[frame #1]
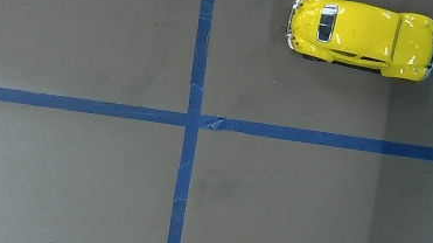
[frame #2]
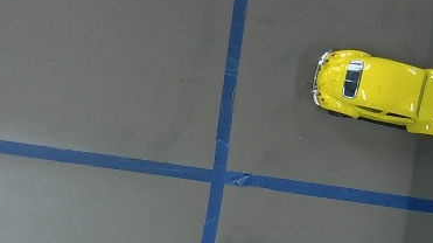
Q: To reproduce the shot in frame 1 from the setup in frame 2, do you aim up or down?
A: Down.
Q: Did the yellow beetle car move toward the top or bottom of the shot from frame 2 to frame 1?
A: Top.
